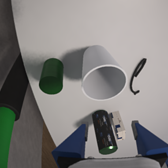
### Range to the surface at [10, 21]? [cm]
84.6 centimetres.

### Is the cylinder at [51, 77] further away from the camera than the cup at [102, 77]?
No.

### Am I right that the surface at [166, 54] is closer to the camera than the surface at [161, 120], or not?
Yes.

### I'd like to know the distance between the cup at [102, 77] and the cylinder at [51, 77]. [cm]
10.7 centimetres.

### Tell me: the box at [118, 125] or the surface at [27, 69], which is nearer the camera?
The surface at [27, 69].

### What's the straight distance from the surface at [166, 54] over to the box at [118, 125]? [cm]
25.2 centimetres.

